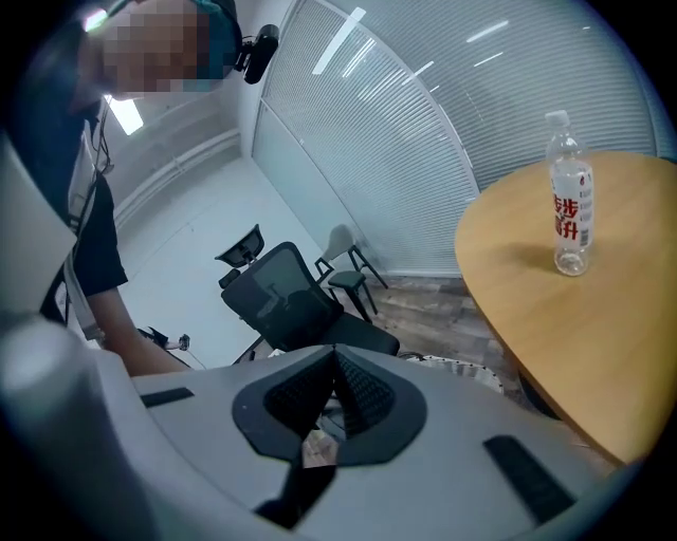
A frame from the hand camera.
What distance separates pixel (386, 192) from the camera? 43.5 in
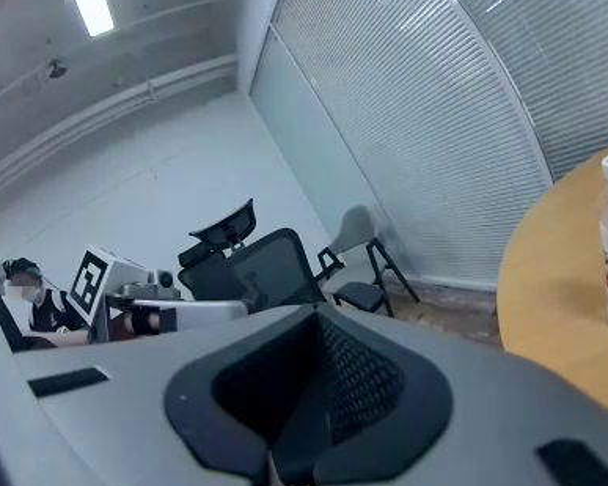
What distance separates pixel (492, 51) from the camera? 20.3 in
